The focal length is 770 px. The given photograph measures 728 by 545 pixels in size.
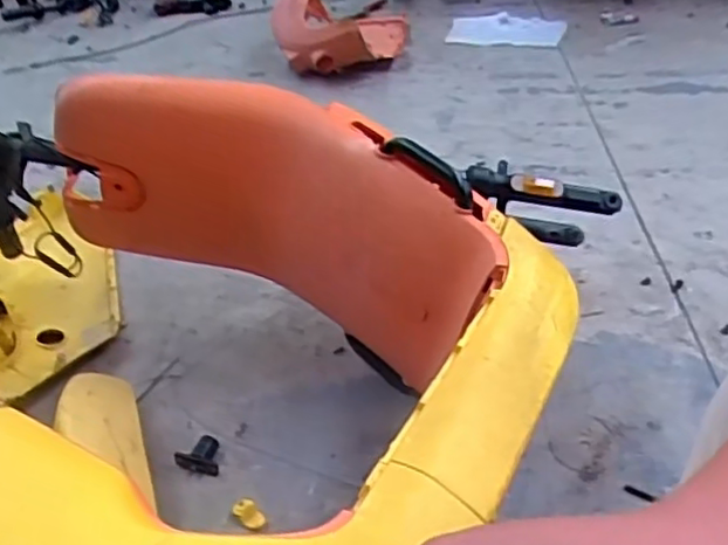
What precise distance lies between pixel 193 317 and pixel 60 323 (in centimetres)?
20.0

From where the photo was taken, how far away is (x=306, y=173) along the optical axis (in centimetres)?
92.9

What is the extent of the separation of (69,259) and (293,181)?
0.39 m

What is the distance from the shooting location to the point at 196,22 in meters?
2.23

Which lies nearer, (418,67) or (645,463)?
(645,463)

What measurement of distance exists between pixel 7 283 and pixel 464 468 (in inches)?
35.72

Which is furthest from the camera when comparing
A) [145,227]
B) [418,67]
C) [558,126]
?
[418,67]

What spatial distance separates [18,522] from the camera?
524mm

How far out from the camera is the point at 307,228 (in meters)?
0.95

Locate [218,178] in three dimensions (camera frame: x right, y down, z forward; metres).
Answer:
(-0.183, -0.118, 0.972)

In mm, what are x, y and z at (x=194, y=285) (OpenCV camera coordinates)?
(-282, 22, 1293)

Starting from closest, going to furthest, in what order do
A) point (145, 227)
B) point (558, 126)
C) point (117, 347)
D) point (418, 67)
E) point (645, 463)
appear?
point (645, 463), point (145, 227), point (117, 347), point (558, 126), point (418, 67)

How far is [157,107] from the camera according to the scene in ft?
3.12

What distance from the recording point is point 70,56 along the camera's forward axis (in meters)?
2.16

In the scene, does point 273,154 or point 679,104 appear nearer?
point 273,154

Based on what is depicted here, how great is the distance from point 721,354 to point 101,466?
844 millimetres

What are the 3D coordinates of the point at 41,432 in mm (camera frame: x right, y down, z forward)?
(-258, 128, 621)

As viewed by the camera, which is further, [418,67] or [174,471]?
[418,67]

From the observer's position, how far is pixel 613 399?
103.4cm

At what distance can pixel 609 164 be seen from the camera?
1543 mm

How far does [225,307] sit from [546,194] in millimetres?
543

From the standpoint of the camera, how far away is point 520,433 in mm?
672

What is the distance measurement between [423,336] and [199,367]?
36.8cm
